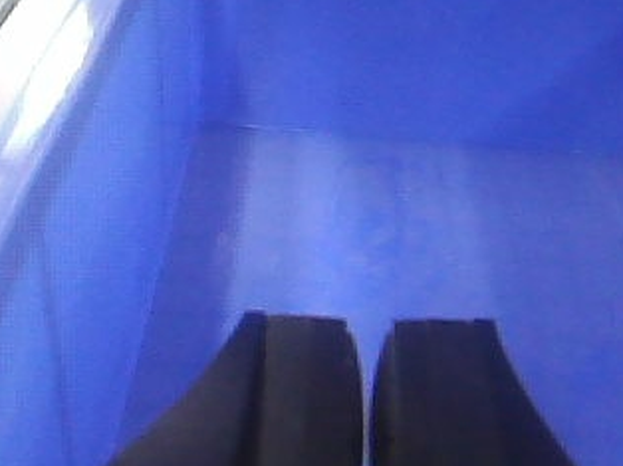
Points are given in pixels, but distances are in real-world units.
distance the spot at pixel 44,6 to the spot at pixel 116,365: 14 in
the spot at pixel 44,6 range from camera: 27 in
the spot at pixel 324,371 observed depth: 4 in
depth at the spot at pixel 116,365: 16 in
